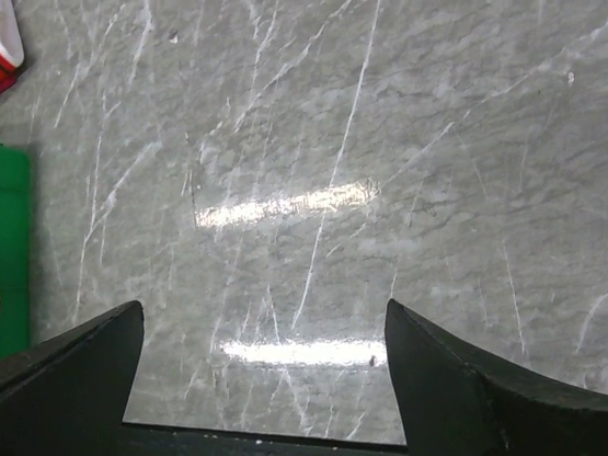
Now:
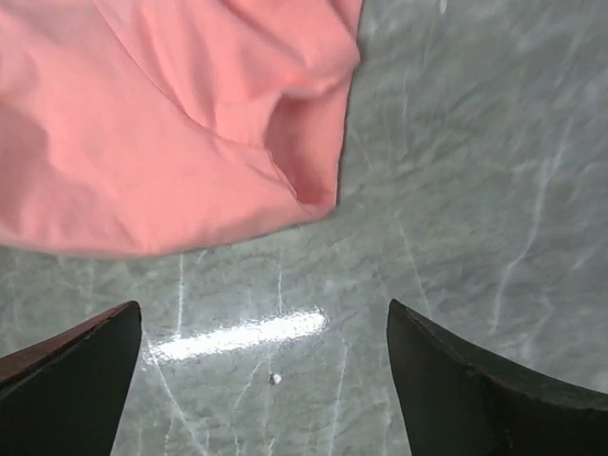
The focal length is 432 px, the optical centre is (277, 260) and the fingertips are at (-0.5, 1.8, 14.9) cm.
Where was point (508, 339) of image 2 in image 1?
[590, 361]
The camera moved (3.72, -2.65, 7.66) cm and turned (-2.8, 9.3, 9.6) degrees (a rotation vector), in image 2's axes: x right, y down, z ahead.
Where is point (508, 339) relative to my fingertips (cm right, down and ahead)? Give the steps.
In image 1: (590, 361)
Lens distortion: small
With the camera's turn undone = (590, 361) rotated by (2.8, -9.3, -9.6) degrees = (501, 288)
Disparity in y = 288 - 339 = -51 px
Pixels from centre = 288 - 260 = 28 px
Depth = (focal length * move down - pixels from centre * move ahead) / disparity = (432 * (-2.65) - 28 * 7.66) / (-51) = (-1144.8 - 214.48) / (-51) = -1359.28 / (-51) = 26.7 cm
Right of the camera ~ 14.5 cm
Down from the camera ~ 4.9 cm
From the fingertips = (right, down, depth) - fingertips = (14.5, 4.9, 26.7) - (-0.5, 1.8, 14.9) = (15.0, 3.1, 11.8) cm
If I closed now, would that point be between the fingertips? no
